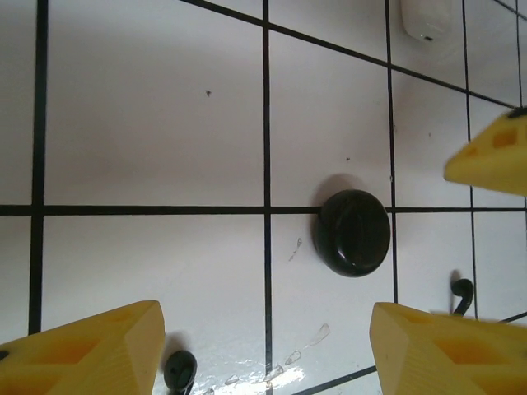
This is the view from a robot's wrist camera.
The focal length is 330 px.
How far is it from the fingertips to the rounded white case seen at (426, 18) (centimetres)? 24.0
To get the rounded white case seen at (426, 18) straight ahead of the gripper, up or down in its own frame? up
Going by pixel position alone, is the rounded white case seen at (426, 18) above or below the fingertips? above
